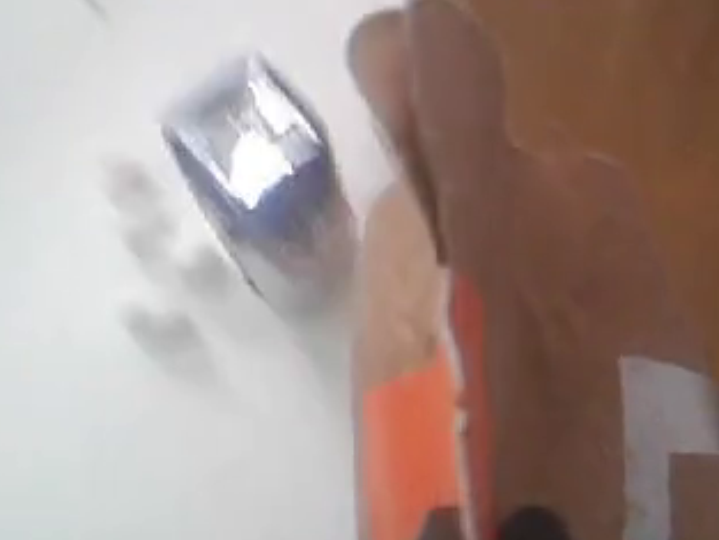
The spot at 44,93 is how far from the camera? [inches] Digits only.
21.4
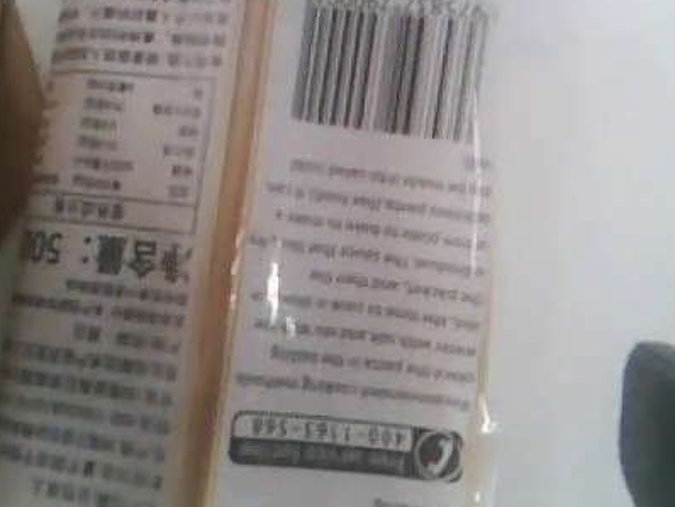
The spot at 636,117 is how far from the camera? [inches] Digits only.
6.7
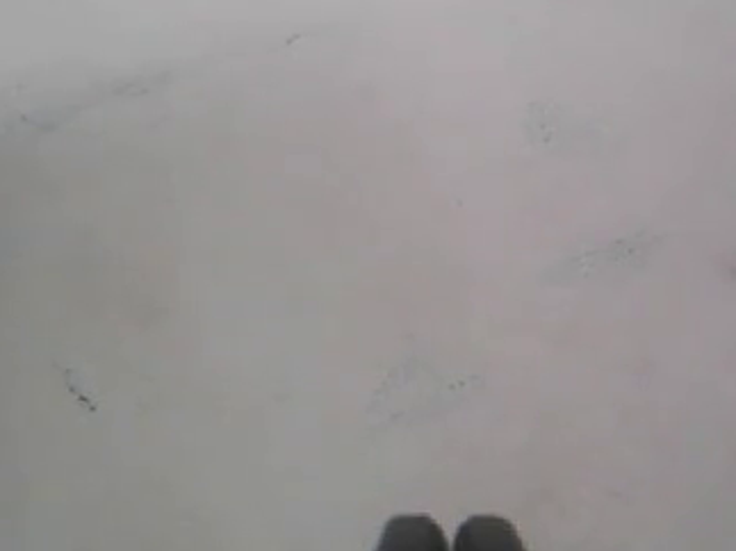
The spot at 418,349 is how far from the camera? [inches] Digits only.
12.0
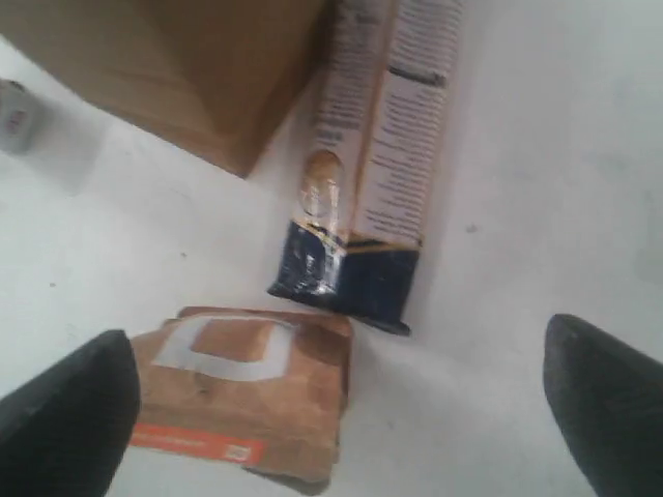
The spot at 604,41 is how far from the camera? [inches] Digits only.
14.4
